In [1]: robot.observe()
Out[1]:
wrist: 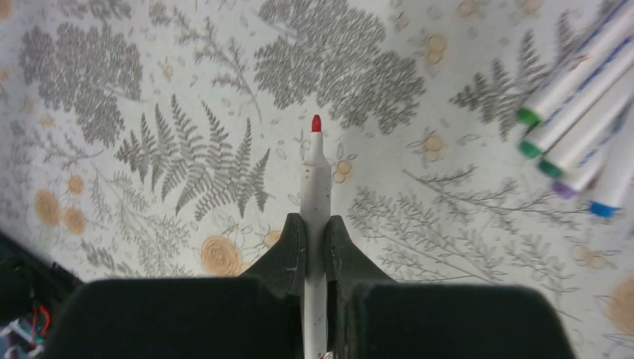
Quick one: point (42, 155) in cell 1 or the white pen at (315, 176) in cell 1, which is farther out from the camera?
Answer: Point (42, 155) in cell 1.
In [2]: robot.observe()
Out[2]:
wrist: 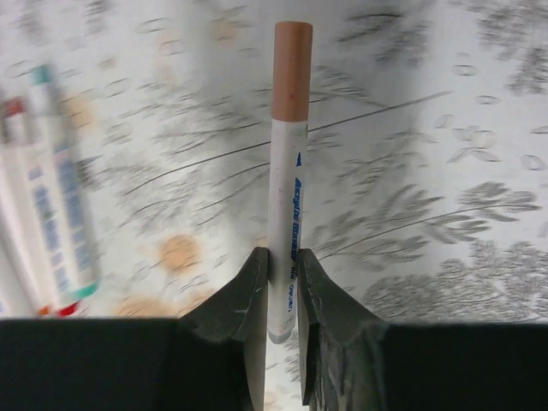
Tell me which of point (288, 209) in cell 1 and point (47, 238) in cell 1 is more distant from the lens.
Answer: Point (47, 238) in cell 1.
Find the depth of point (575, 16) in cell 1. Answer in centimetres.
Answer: 17.2cm.
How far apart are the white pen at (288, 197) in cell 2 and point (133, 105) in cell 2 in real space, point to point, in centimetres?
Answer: 8.7cm.
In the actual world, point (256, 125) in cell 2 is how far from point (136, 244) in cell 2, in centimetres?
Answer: 8.8cm.
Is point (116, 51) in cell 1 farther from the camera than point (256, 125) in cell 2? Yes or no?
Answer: Yes.
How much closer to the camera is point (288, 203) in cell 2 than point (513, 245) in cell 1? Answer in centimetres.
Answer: 6.8cm.
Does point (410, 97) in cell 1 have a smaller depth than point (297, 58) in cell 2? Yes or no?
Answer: No.
